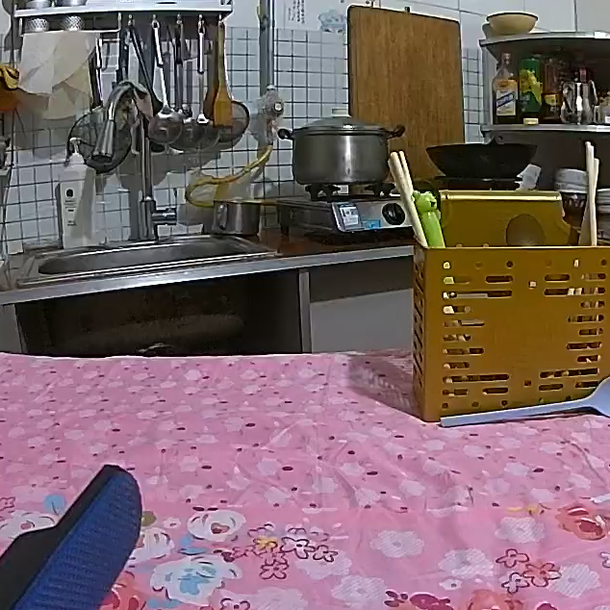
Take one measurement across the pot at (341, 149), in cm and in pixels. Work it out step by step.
Physical size ≈ 17.6 cm
Edge pixels: (340, 113), (343, 184)
Apparent size = √((343 − 340)² + (184 − 113)²) = 71 px
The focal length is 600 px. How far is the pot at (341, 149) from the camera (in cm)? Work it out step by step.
Distance from the camera = focal length × physical size / apparent size = 600 × 17.6 / 71 = 148.7 cm
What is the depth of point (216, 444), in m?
0.395
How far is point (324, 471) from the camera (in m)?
0.360
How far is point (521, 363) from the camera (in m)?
0.435
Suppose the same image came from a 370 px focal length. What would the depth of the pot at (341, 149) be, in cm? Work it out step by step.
Distance from the camera = focal length × physical size / apparent size = 370 × 17.6 / 71 = 91.7 cm
